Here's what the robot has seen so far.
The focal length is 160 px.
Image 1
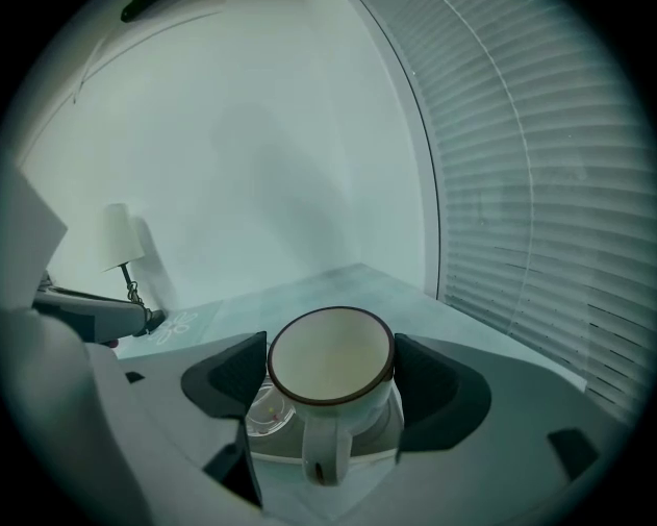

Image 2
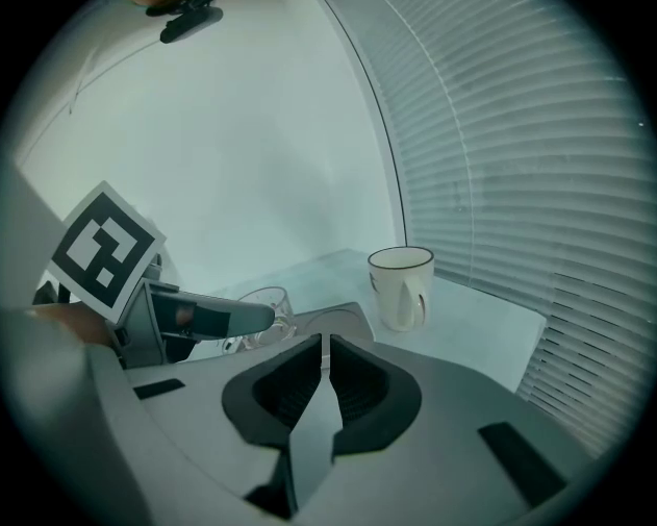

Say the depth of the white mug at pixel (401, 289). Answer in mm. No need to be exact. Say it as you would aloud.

one hundred fifty-one millimetres

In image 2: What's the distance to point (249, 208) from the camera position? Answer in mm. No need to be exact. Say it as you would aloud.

four hundred seventy-seven millimetres

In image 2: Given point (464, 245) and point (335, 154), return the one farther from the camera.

point (335, 154)

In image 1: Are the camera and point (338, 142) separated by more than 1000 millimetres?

no

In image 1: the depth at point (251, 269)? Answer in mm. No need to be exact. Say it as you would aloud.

four hundred forty-seven millimetres

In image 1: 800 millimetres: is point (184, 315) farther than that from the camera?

no

